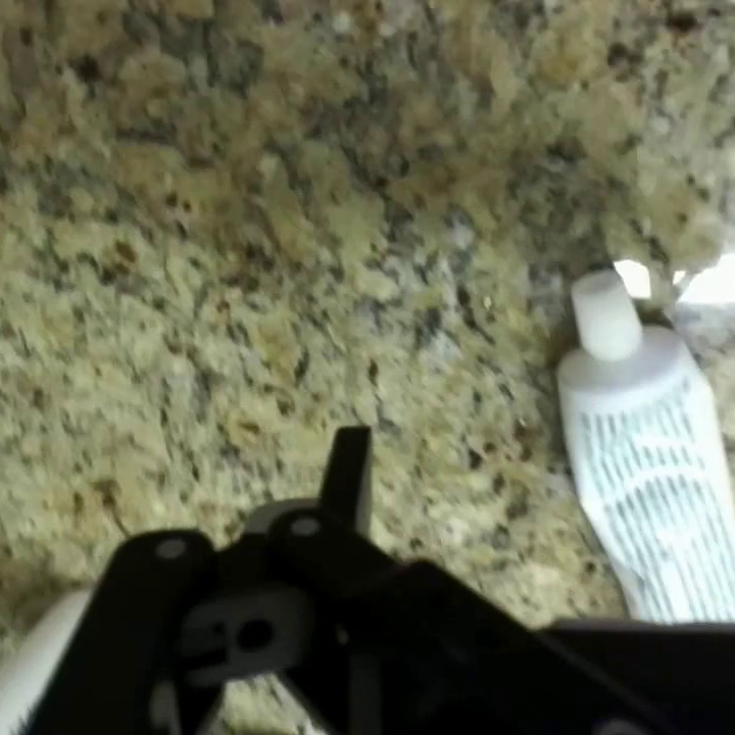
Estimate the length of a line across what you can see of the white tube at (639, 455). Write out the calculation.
True size ≈ 4.7 cm
Edges: (571, 471), (722, 437)
Size in the image = sqrt((722 - 571)^2 + (471 - 437)^2) = 155 px
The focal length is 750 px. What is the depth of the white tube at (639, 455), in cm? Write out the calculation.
Depth = focal length * true size / size in the image = 750 * 4.7 / 155 = 22.7 cm
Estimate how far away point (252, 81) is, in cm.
20.9
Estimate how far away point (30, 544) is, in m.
0.289
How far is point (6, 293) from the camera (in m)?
0.244
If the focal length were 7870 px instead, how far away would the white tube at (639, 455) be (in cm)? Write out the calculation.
Depth = focal length * true size / size in the image = 7870 * 4.7 / 155 = 238.6 cm
